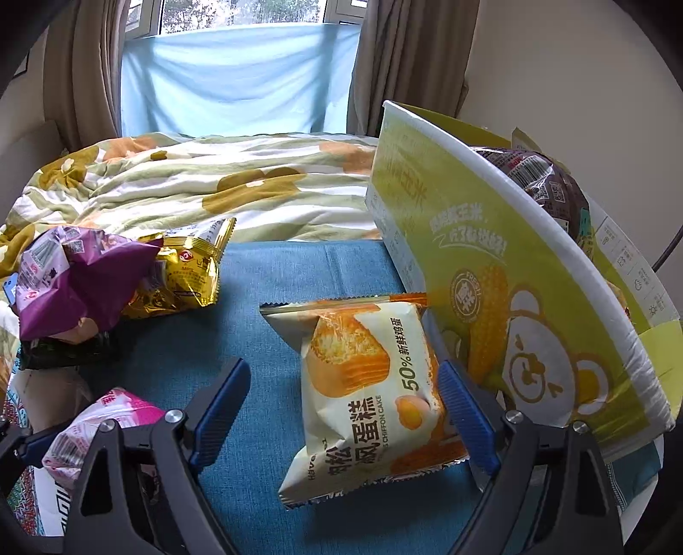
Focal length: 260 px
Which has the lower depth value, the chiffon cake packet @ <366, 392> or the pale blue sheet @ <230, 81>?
chiffon cake packet
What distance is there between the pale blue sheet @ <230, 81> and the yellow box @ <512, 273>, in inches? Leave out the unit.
54.3
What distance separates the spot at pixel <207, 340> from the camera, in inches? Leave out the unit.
6.3
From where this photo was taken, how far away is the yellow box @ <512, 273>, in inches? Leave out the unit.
3.5
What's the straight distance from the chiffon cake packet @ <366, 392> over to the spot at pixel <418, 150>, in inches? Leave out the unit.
5.7
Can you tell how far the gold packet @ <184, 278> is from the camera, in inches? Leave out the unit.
5.5
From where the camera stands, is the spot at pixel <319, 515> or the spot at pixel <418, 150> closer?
spot at pixel <319, 515>
